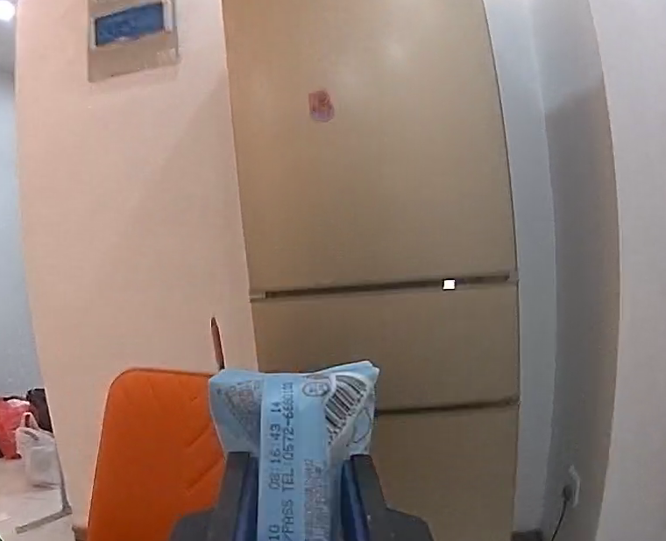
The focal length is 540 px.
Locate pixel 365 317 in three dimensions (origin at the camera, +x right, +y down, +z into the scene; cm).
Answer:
(6.2, 8.8, 101.7)

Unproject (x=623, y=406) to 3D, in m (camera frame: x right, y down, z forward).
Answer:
(0.660, 0.286, 1.059)

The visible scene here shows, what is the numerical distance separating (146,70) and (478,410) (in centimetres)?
136.1

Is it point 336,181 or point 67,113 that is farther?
point 67,113

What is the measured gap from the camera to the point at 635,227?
1.027m

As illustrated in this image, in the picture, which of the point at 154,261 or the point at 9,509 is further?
the point at 9,509

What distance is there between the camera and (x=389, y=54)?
0.976 m

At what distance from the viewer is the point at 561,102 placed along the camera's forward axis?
51.54 inches

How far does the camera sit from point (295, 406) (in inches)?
4.56

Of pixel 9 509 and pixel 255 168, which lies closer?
pixel 255 168

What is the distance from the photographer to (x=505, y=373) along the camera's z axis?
1.003 metres

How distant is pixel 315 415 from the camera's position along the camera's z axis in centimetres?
11.4

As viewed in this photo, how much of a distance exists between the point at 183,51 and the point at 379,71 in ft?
2.707

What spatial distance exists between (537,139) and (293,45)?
830 mm

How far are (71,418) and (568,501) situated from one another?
1.640m

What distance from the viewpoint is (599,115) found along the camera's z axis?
3.519 feet

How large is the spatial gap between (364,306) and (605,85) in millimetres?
715

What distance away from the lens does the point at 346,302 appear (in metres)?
1.020

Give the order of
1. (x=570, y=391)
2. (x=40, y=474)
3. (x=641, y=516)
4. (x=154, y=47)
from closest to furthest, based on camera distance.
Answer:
(x=641, y=516) < (x=570, y=391) < (x=154, y=47) < (x=40, y=474)

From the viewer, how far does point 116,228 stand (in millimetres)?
1594

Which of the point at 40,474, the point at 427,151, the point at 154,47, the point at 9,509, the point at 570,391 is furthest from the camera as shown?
the point at 40,474

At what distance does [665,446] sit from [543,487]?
0.592 m

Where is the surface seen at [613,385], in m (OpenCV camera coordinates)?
(0.635, 0.240, 1.072)
